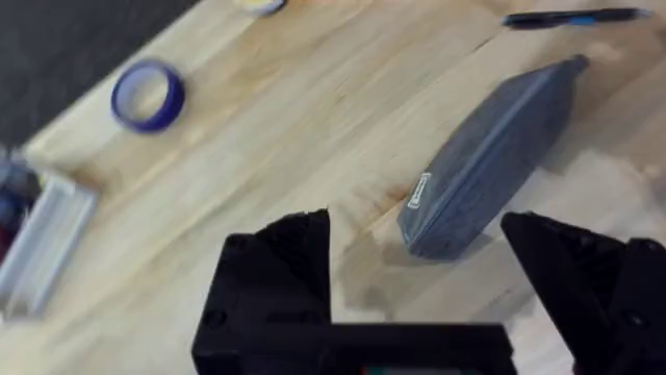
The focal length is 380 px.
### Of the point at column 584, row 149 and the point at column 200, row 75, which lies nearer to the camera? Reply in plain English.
The closer one is the point at column 584, row 149.

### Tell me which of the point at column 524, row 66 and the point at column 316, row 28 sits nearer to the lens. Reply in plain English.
The point at column 524, row 66, I think.

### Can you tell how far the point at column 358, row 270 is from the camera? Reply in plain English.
About 423 millimeters from the camera.

